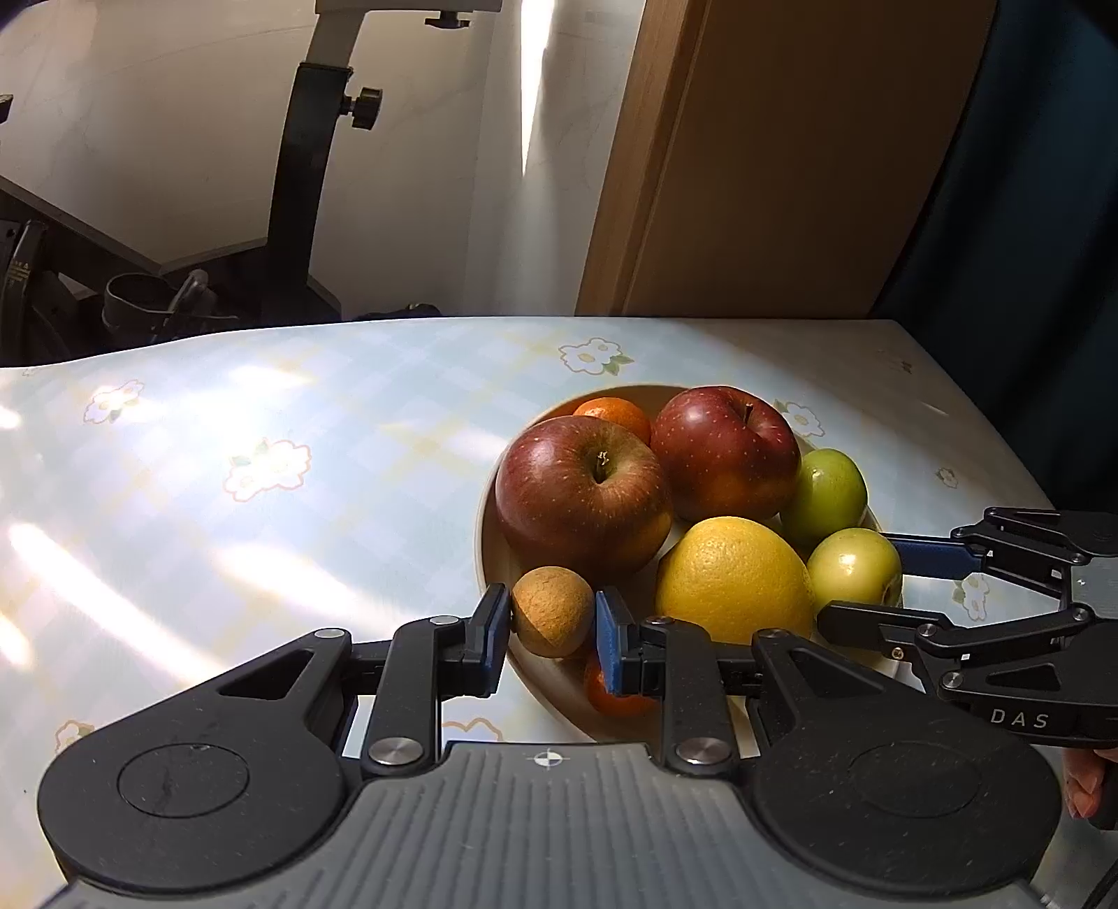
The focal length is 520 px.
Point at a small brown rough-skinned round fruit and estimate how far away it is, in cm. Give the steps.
Position in the image: (553, 610)
Edge pixels: (552, 567), (552, 659)
Size in pixels = 659 - 567 = 92 px
Real size ≈ 2.5 cm
Distance = focal length × real size / size in pixels = 520 × 2.5 / 92 = 14.1 cm
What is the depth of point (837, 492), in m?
0.216
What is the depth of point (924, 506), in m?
0.286
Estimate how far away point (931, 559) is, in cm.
18.7
